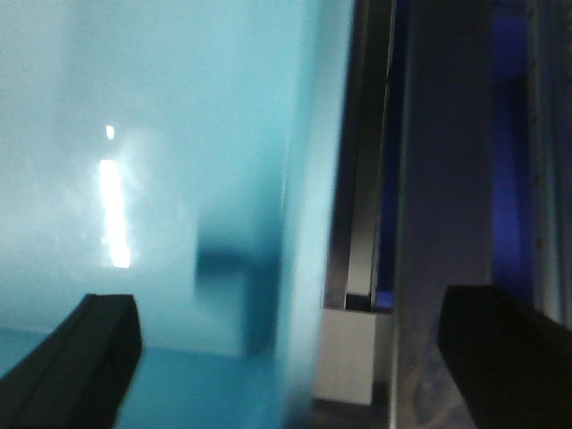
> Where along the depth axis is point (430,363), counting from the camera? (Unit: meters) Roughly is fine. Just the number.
0.20
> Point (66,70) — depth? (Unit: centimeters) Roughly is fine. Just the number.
21
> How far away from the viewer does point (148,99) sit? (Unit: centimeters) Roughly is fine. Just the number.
22
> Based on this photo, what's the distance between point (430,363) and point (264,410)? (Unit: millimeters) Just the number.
86
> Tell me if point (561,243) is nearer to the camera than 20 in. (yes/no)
Yes.
